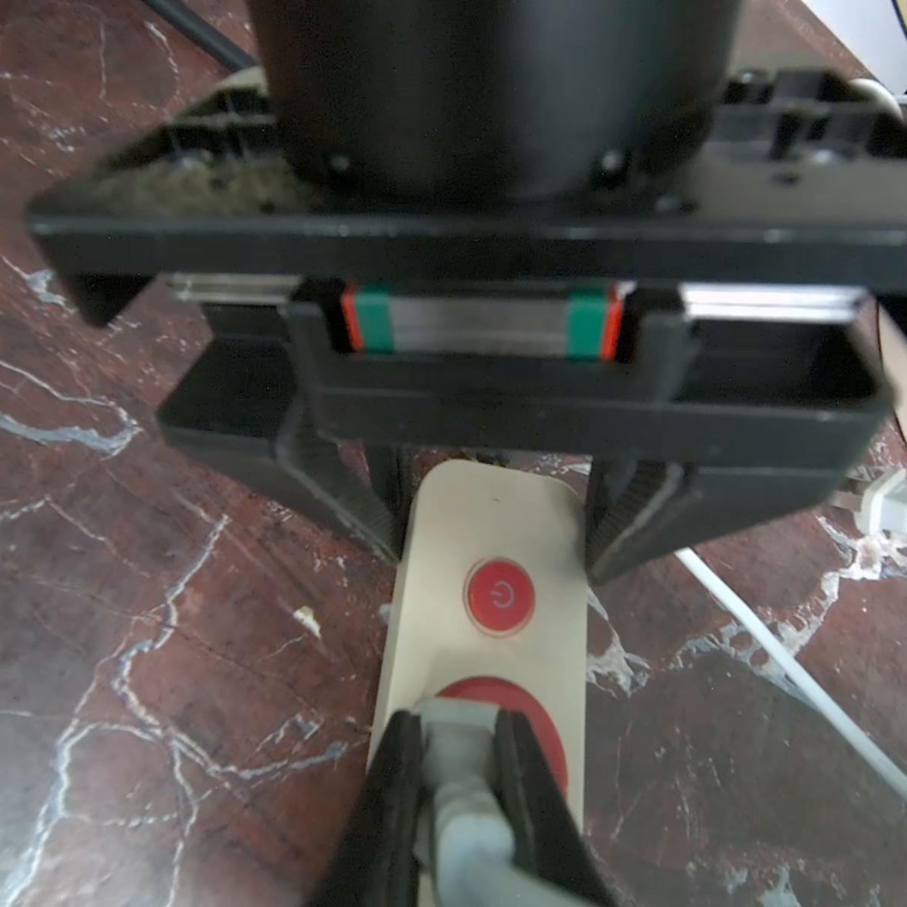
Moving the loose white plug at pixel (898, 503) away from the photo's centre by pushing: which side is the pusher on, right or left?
left
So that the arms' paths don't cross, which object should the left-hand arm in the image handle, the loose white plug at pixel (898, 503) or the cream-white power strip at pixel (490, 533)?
the cream-white power strip
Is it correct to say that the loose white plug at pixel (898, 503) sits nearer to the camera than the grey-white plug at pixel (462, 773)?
no
